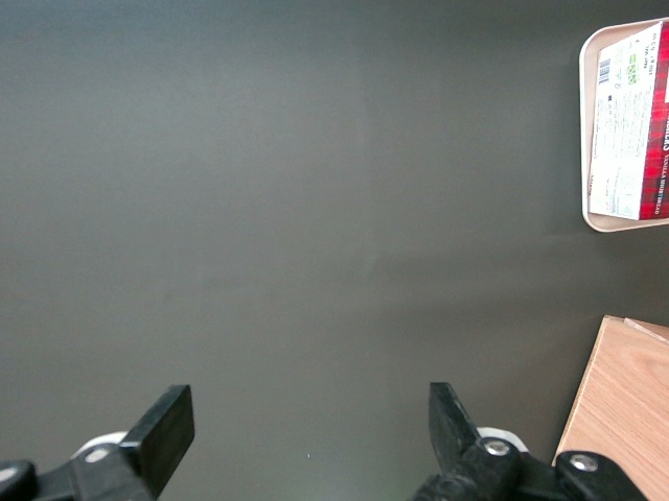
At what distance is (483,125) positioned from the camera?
0.53 metres

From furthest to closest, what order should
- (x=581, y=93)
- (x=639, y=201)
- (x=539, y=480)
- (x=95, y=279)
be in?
(x=95, y=279), (x=581, y=93), (x=639, y=201), (x=539, y=480)

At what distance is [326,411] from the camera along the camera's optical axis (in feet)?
2.05

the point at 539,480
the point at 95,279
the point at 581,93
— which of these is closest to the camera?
the point at 539,480

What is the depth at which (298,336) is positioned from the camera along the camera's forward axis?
0.60 meters

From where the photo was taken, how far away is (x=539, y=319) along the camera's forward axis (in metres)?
0.59

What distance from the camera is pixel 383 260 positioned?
0.57 m

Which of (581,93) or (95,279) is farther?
(95,279)

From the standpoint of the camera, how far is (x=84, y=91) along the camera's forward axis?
0.53 m

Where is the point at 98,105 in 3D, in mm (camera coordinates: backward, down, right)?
(-529, -198, -314)

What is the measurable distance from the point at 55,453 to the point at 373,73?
744 millimetres

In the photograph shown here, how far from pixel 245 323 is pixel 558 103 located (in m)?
0.52

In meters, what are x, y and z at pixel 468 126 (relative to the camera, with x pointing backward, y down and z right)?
(-0.531, -0.170, 0.173)

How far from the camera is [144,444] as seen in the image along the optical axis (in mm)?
105

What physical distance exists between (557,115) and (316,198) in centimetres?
33.5

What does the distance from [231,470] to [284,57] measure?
62.2cm

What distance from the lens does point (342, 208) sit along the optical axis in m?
0.56

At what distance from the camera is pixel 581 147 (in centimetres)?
52.8

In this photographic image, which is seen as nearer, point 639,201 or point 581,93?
point 639,201

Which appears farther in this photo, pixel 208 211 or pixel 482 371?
pixel 482 371

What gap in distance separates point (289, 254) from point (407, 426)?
328mm

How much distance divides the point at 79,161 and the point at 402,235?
451mm

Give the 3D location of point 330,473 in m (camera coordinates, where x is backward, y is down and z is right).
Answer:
(-0.650, 0.350, -0.011)
